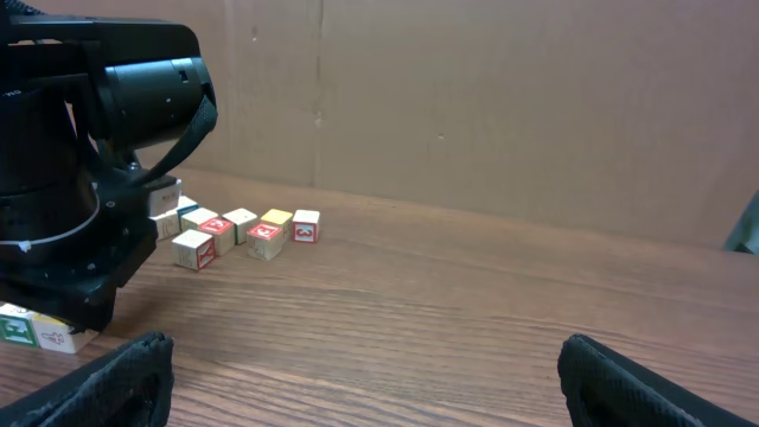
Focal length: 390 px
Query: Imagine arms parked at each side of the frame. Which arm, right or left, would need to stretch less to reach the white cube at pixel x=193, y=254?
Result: left
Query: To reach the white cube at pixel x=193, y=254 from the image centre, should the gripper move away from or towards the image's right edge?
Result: away from
